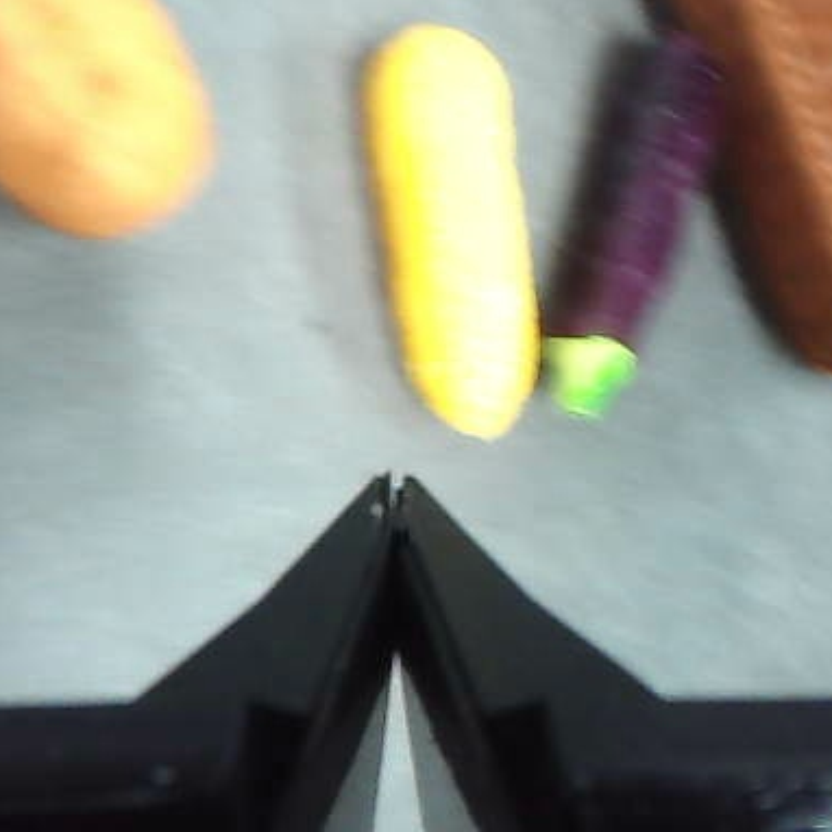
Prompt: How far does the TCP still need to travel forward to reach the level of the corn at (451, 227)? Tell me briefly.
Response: About 17 cm.

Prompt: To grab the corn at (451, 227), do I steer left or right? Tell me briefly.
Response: Right, that's it.

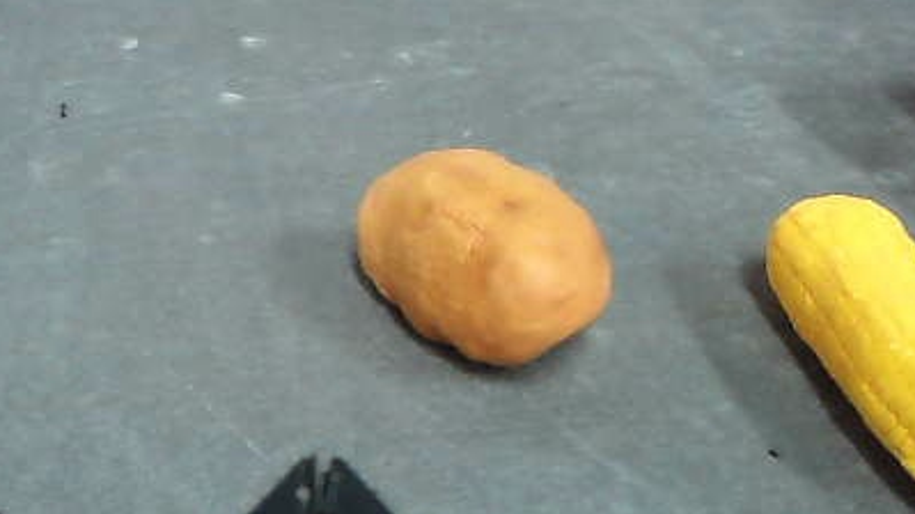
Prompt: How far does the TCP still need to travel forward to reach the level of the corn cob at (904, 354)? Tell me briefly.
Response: About 15 cm.

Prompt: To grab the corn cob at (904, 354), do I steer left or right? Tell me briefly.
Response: Right, that's it.

